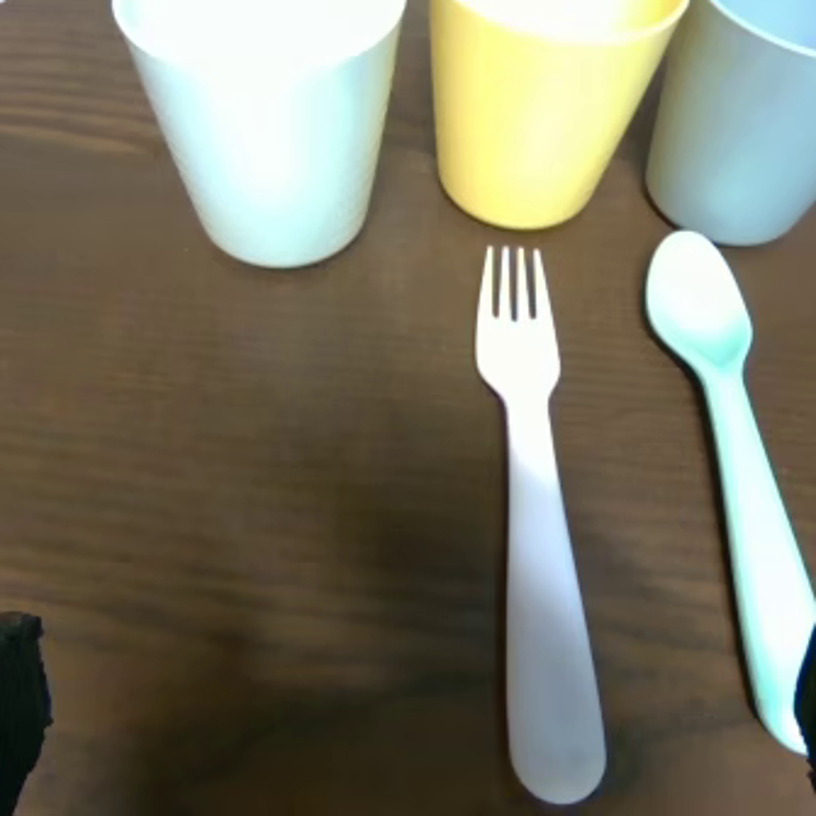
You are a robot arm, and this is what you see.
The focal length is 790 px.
Fingertips to the white fork, what's the distance?
[1] 109 mm
[2] 59 mm
[3] 200 mm
1
